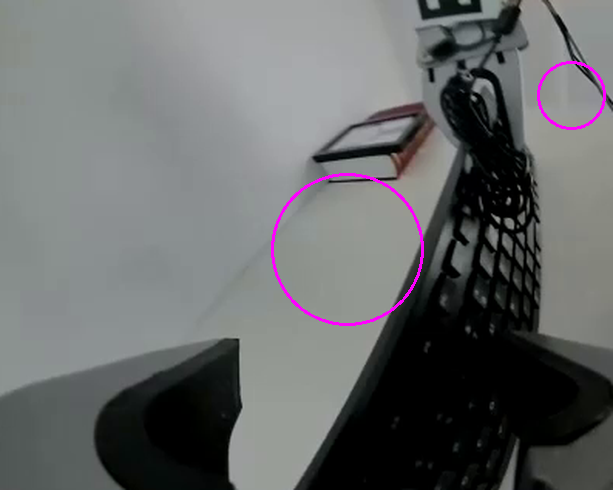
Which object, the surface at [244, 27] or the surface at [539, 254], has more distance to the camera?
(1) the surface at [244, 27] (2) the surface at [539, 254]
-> 1
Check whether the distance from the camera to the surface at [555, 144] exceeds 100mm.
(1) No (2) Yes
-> 2
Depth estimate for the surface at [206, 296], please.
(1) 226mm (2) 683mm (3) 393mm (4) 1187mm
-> 3
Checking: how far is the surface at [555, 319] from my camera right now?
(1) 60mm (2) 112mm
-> 2
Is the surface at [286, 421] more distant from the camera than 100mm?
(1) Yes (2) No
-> 1
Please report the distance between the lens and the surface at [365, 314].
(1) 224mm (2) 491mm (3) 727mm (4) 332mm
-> 1
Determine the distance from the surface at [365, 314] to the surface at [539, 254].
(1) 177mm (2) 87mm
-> 1
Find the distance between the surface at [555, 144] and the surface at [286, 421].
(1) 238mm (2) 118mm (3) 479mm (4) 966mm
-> 3
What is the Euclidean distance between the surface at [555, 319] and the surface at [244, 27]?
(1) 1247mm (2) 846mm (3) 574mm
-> 3
